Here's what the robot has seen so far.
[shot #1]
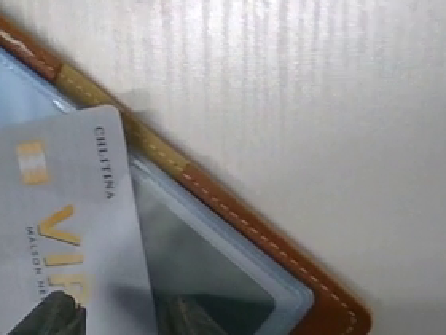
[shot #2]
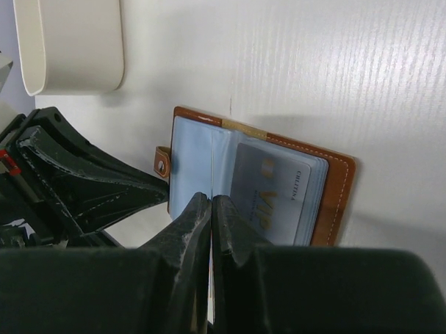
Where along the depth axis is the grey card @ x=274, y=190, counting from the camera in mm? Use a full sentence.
From the lens, the grey card @ x=274, y=190 is about 179 millimeters away.

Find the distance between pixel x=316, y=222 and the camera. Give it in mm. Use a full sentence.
Seen from the camera, pixel x=316, y=222 lies at a depth of 167 millimeters.

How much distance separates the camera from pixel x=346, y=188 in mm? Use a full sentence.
The distance between the lens and pixel x=346, y=188 is 156 millimeters.

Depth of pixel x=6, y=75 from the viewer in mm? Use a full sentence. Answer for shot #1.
Pixel x=6, y=75 is at a depth of 163 millimeters.

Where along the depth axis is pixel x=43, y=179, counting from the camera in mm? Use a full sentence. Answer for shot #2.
Pixel x=43, y=179 lies at roughly 200 millimeters from the camera.

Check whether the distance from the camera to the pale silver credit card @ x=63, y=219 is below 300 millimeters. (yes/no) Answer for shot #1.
Yes

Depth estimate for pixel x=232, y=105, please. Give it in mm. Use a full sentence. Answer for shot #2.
The photo places pixel x=232, y=105 at a depth of 206 millimeters.

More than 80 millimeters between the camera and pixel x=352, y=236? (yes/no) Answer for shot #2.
Yes

